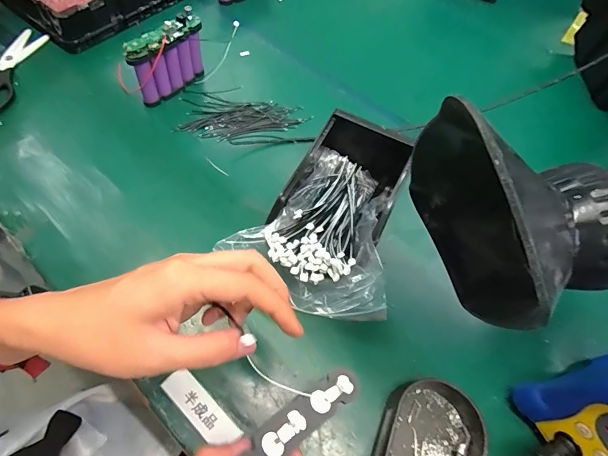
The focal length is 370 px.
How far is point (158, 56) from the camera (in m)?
0.49
